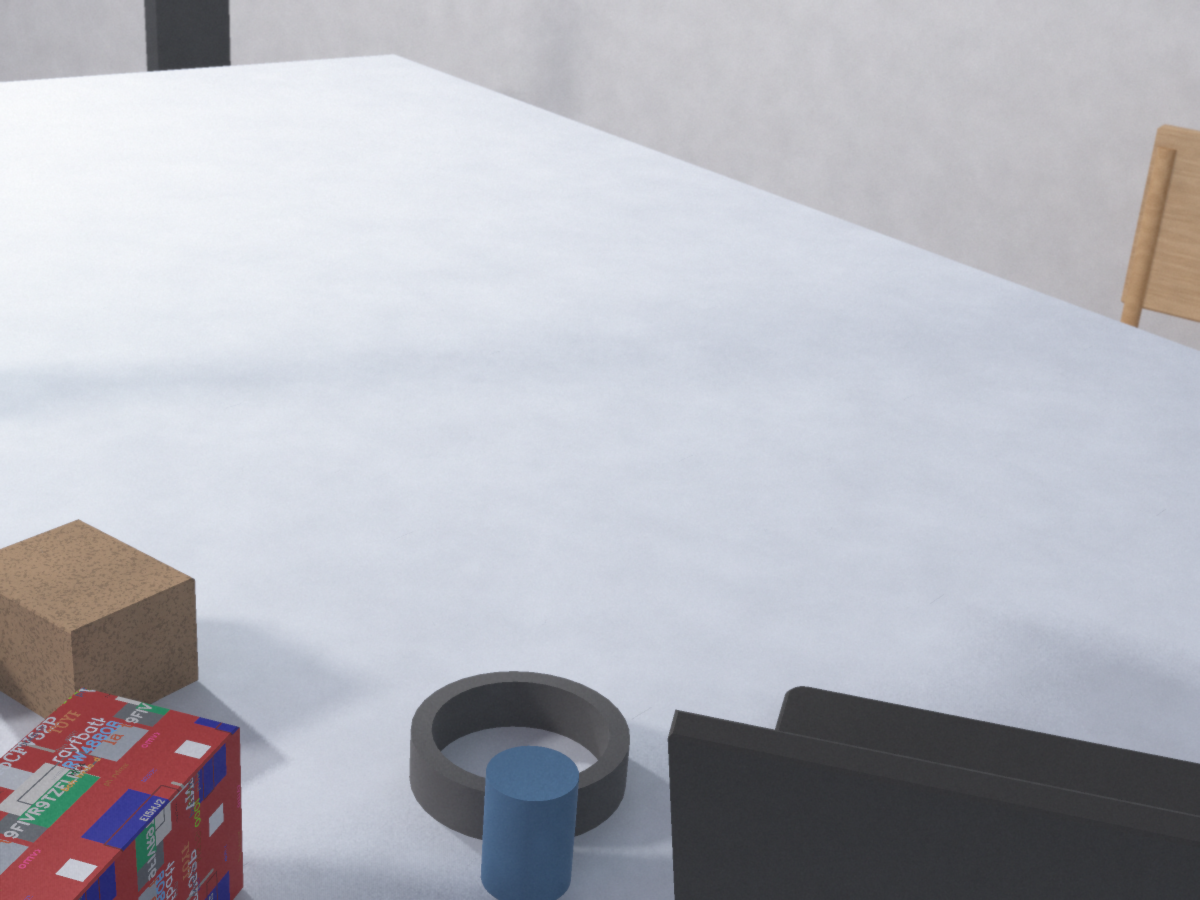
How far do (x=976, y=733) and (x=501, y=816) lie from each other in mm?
243

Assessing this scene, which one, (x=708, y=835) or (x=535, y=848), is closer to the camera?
(x=708, y=835)

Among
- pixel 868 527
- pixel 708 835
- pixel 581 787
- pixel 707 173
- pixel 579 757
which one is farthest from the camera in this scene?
pixel 707 173

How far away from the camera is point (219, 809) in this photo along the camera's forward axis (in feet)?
1.953

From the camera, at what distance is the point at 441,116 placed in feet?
5.967

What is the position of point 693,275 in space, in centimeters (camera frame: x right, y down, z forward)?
(7.8, -14.5, 136.3)

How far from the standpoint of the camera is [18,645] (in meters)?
0.716

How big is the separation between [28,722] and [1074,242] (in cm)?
239.7

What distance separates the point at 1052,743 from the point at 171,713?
0.389 metres

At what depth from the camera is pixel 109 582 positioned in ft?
2.382

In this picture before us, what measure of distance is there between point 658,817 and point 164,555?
0.325 metres

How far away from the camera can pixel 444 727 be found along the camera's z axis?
718 millimetres

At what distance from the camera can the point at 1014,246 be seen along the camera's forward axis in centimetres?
287.5

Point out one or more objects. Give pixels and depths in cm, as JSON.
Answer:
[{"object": "box", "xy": [92, 620], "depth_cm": 69.6}]

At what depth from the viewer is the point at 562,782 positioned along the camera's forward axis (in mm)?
623

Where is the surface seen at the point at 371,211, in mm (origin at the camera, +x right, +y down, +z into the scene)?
(-205, -214, 1466)

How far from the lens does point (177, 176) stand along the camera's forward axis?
5.000 ft

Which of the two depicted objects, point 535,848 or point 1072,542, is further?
point 1072,542
